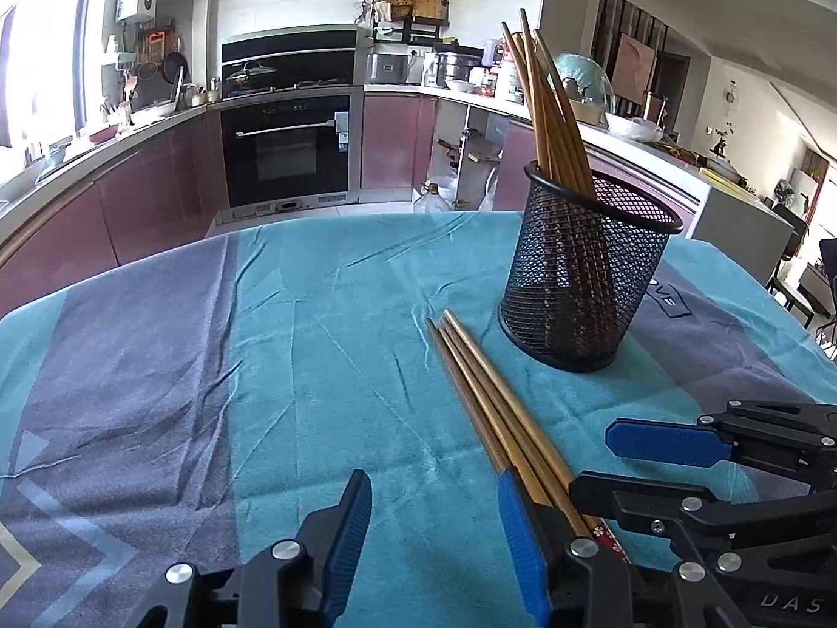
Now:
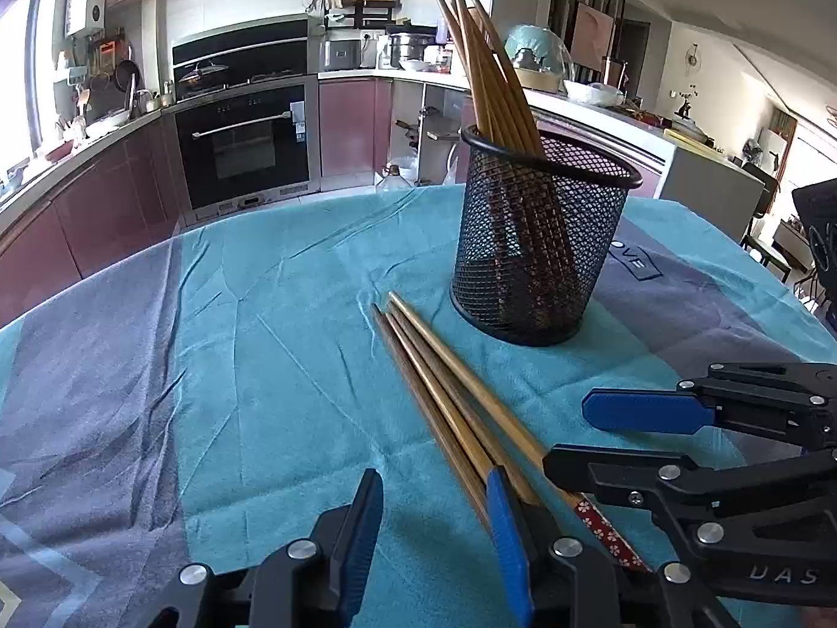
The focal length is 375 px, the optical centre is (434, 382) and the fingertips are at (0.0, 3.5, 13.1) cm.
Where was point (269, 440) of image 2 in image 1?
[326, 435]
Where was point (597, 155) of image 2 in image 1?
[643, 199]
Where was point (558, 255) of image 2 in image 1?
[602, 290]
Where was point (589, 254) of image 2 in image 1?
[630, 291]
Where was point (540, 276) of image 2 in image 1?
[585, 307]
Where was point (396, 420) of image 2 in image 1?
[447, 427]
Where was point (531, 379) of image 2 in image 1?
[569, 402]
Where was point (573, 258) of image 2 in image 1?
[616, 293]
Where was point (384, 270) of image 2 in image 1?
[437, 288]
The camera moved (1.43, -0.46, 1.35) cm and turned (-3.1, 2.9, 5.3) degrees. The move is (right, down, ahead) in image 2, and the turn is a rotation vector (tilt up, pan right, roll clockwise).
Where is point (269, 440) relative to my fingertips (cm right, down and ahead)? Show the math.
Match in image 1: (326, 435)
Lens distortion: too large to triangulate
Estimated depth ≈ 13.9 cm
Right of the camera ≈ -6.6 cm
Down from the camera ≈ 2.3 cm
Offset = (right, down, depth) - fingertips = (-6.6, 2.3, 13.9) - (0.0, 3.5, 13.1) = (-6.6, -1.2, 0.8) cm
If I closed now, would that point be between the fingertips? no
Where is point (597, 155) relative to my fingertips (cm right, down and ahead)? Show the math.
Match in image 1: (643, 199)
Lens distortion: too large to triangulate
Estimated depth ≈ 16.4 cm
Right of the camera ≈ 9.0 cm
Down from the camera ≈ -12.5 cm
Offset = (right, down, depth) - fingertips = (9.0, -12.5, 16.4) - (0.0, 3.5, 13.1) = (9.0, -16.0, 3.3) cm
If I closed now, would that point be between the fingertips? no
